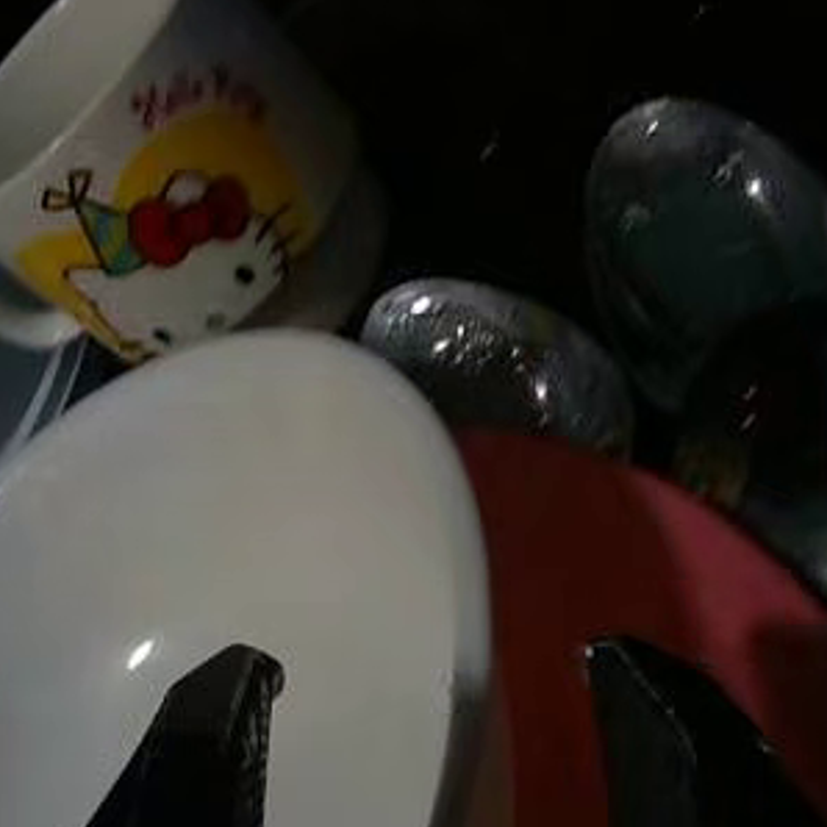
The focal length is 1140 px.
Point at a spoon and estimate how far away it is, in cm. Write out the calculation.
Pixel: (714, 228)
Edges: (595, 291), (811, 171)
Span in pixels = sqrt((811 - 595)**2 + (291 - 171)**2) = 247 px
True span ~ 4.1 cm
Distance = focal length * true span / span in pixels = 1140 * 4.1 / 247 = 18.9 cm
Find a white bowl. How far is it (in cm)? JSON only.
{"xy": [265, 492], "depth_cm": 18.5}
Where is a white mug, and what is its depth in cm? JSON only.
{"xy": [154, 159], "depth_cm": 23.2}
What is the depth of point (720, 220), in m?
0.190
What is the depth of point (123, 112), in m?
0.225
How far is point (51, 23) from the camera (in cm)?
27.9
